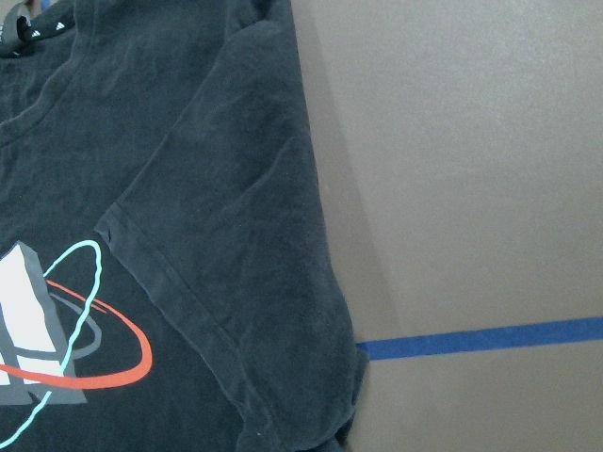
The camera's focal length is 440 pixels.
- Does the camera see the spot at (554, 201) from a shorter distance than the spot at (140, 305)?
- yes
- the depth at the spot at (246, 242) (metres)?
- approximately 0.239 m
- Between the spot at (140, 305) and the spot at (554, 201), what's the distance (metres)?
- approximately 0.236 m
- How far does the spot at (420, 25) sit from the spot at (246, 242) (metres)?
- approximately 0.151 m
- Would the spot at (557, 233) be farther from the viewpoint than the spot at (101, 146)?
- no
